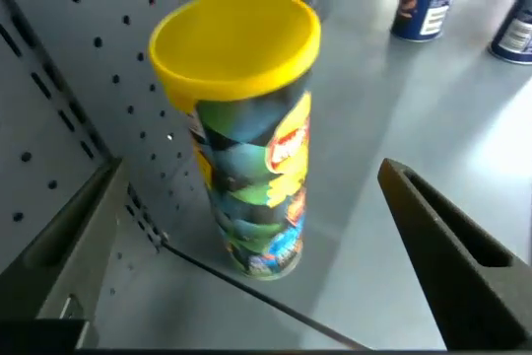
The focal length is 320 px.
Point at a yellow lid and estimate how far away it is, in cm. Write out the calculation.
Location: (233, 47)
Endpoints: (152, 64), (320, 27)
Apparent size = sqrt((320 - 152)^2 + (64 - 27)^2) = 172 px
Actual size ≈ 6.8 cm
Distance from the camera = focal length * actual size / apparent size = 320 * 6.8 / 172 = 12.7 cm
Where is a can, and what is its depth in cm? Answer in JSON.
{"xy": [424, 25], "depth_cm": 42.7}
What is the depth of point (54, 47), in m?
0.176
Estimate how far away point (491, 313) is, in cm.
7.3
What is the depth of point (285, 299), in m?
0.267
